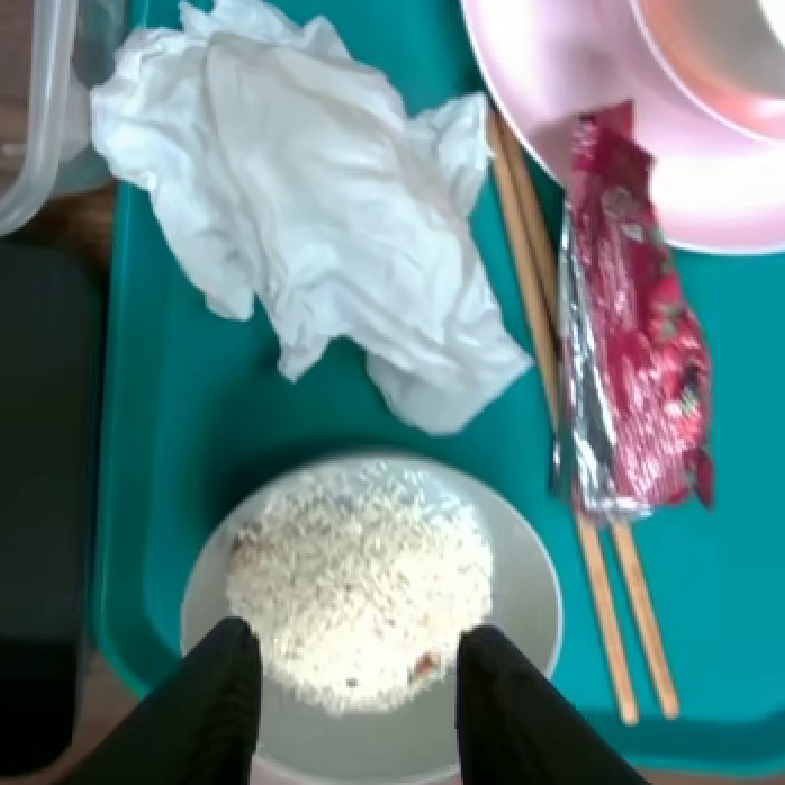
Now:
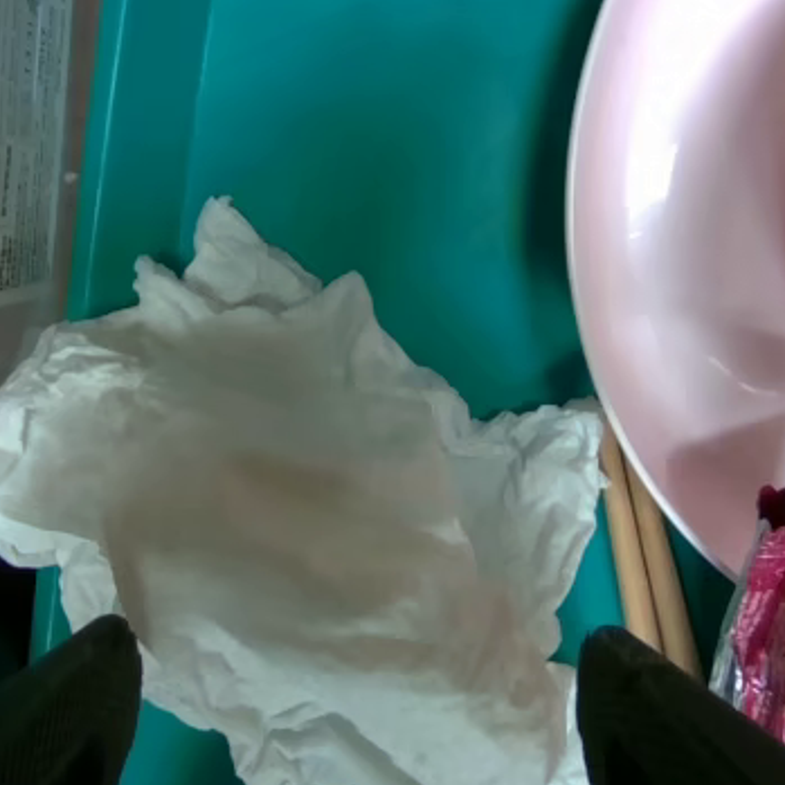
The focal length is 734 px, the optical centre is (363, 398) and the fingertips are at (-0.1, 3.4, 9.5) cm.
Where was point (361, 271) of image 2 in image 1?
[325, 15]
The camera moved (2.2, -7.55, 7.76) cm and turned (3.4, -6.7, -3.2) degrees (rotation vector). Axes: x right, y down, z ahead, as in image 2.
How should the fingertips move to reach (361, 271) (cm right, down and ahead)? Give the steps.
Match in image 1: (325, 15)
Lens distortion: small
Corrected for the turn = (325, 15) rotated by (-3.4, 6.7, 3.2) degrees = (430, 69)
Parallax in y = 69 − 271 = -202 px
Pixels from centre = 69 − 398 = -329 px
Depth = (focal length × move down − pixels from centre × move ahead) / parallax = (734 × (-7.55) − (-329) × 7.76) / (-202) = (-5541.7 − (-2553.04)) / (-202) = -2988.66 / (-202) = 14.8 cm
Right of the camera = (x − centre x) × depth / focal length = (361 − 363) × 14.8 / 734 = 0.0 cm
Down from the camera = (y − centre y) × depth / focal length = (271 − 398) × 14.8 / 734 = -2.6 cm
Offset = (right, down, depth) − fingertips = (0.0, -2.6, 14.8) − (-0.1, 3.4, 9.5) = (0.1, -6.0, 5.3) cm
Between the fingers? no
